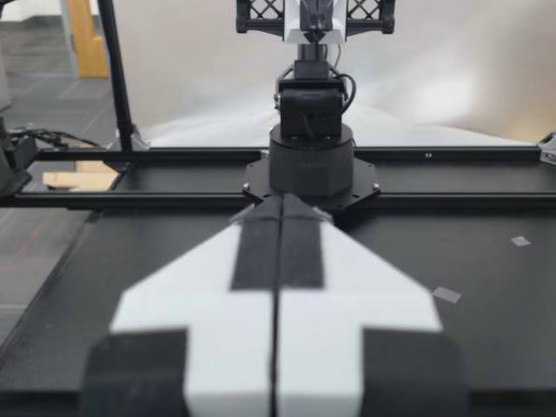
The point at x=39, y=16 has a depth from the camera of 557.9 cm.
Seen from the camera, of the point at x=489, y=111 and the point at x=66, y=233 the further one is the point at x=66, y=233.
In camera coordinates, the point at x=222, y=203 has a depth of 83.3 cm.
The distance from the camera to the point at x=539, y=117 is 104.5 cm.
